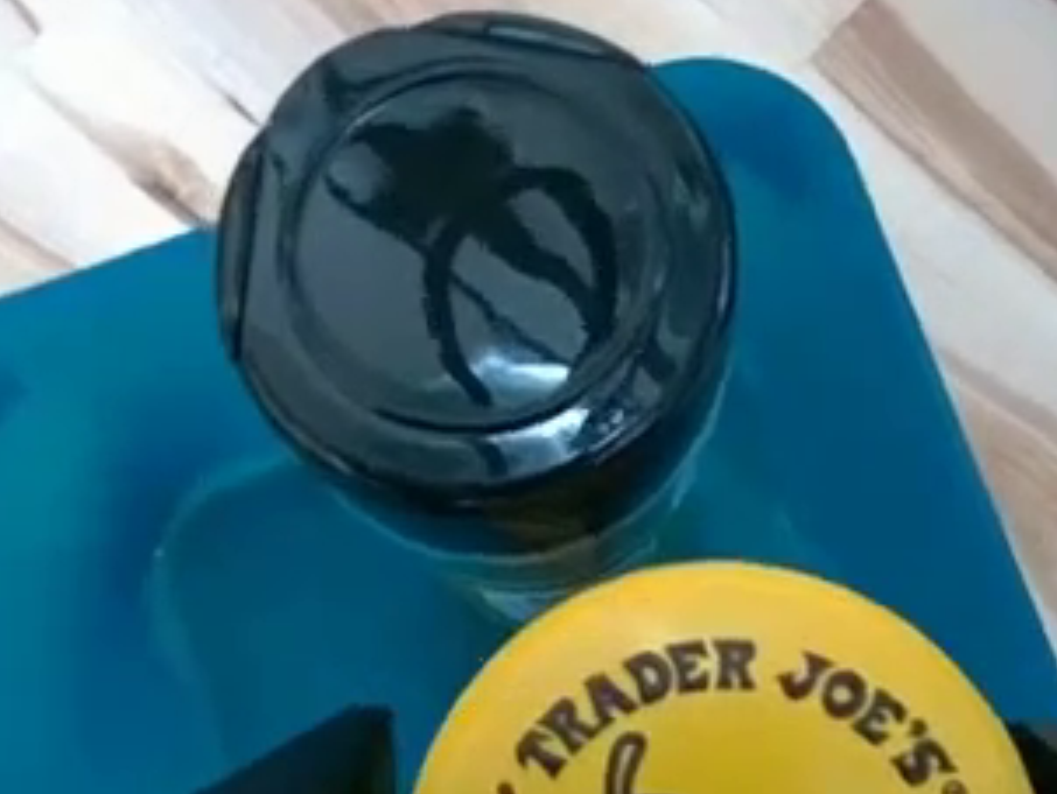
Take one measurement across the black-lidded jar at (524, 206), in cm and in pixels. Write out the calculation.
True size ≈ 4.4 cm
Endpoints: (354, 501), (617, 47)
Apparent size = √((617 - 354)² + (501 - 47)²) = 525 px
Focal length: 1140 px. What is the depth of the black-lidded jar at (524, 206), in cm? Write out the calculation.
Distance = focal length × true size / apparent size = 1140 × 4.4 / 525 = 9.6 cm
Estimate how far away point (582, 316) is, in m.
0.089
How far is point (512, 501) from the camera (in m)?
0.089
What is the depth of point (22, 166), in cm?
21.3
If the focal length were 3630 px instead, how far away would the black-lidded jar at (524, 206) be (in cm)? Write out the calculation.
Distance = focal length × true size / apparent size = 3630 × 4.4 / 525 = 30.4 cm
